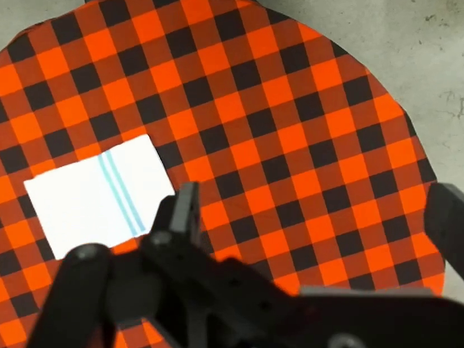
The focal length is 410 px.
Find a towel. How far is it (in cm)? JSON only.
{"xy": [82, 205], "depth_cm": 69.2}
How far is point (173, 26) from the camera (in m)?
0.646
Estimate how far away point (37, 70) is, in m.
0.657
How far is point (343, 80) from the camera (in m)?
0.657
